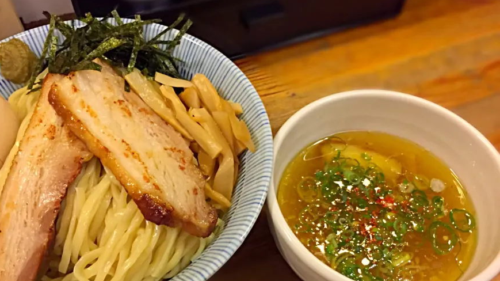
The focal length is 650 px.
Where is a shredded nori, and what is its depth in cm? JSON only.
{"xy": [107, 46], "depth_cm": 37.8}
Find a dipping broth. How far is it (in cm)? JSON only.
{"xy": [381, 211], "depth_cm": 38.5}
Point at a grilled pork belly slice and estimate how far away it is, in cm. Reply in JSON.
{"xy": [33, 198], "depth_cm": 34.8}
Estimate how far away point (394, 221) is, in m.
0.382
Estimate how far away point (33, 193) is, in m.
0.348
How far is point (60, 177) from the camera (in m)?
0.352
